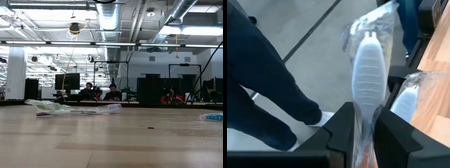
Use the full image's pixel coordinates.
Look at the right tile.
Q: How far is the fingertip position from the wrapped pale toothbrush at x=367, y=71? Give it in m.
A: 0.030
